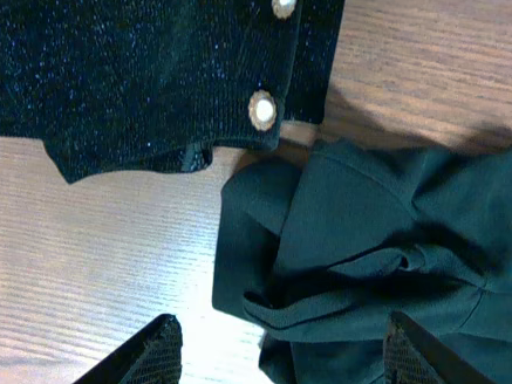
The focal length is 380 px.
I need to line up with the pale button near <261, 108>. How far sideways?
=> left 7 mm
I need to line up with the black cloth near <115, 72>. How far sideways?
=> left 105 mm
Is the black cloth near <115, 72> higher or lower than the gripper's aim point in the wrist camera, and by what distance?
=> up 36 mm
Question for the scene: gripper goes 300 mm ahead in its facing direction — is the pale button near <261, 108> still beyond it?
=> nope
Robot, how far forward along the approach axis is the black cloth near <115, 72> from your fingertips?
=> 191 mm
